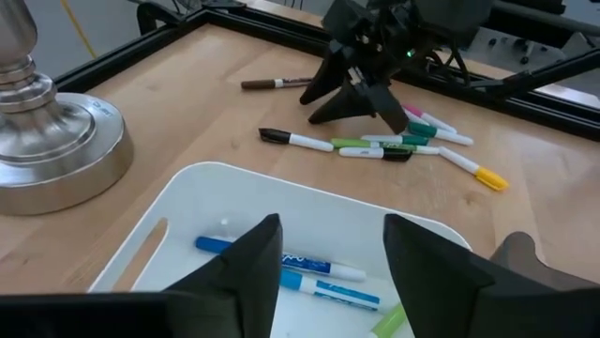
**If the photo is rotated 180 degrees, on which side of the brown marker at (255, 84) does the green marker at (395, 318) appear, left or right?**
Left.

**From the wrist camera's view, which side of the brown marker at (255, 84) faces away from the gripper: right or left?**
Left.

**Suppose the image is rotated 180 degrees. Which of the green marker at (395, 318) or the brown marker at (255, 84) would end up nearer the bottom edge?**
The brown marker.

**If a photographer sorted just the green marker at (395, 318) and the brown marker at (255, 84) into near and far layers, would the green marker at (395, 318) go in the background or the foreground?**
The foreground.

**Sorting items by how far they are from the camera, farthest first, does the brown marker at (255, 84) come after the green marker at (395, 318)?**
No.

